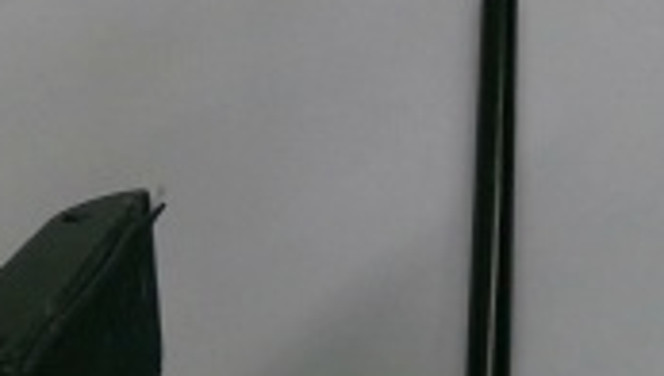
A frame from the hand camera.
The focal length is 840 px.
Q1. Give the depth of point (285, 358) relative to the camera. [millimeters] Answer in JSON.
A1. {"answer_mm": 145}

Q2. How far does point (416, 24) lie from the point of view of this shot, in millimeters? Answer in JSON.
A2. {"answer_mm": 174}

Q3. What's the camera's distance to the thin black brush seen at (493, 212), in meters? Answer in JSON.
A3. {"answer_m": 0.152}

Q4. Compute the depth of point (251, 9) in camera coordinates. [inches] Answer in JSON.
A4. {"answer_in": 7.0}

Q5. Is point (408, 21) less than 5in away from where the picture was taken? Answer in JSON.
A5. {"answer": false}

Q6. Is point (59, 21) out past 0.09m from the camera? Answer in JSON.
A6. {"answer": true}

